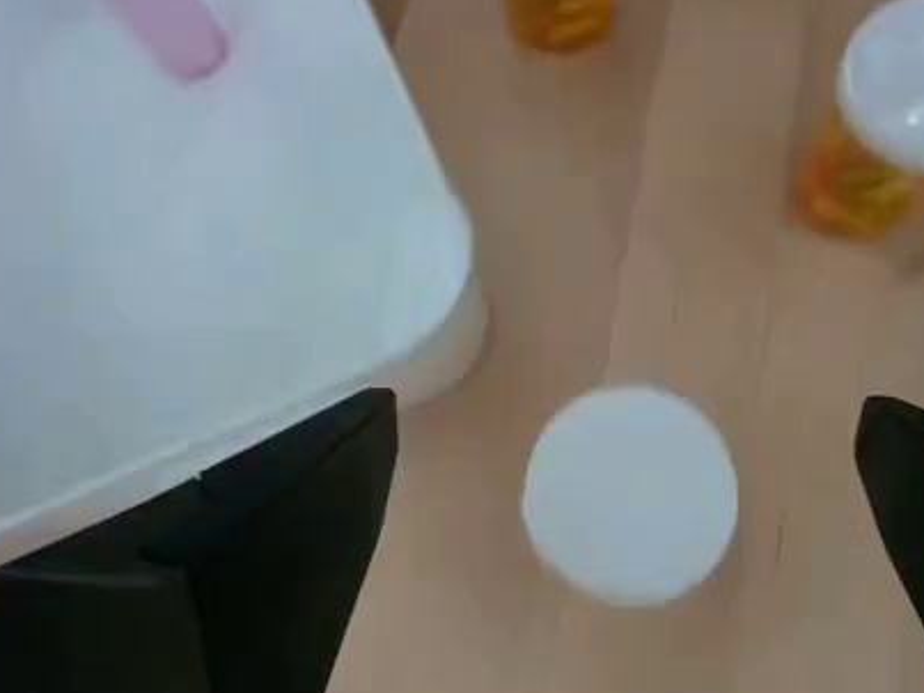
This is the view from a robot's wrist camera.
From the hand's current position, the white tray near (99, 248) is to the left.
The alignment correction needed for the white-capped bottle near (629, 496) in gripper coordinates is 0.4 cm right and 3.5 cm down.
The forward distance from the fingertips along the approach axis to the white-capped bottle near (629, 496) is 3.5 cm.
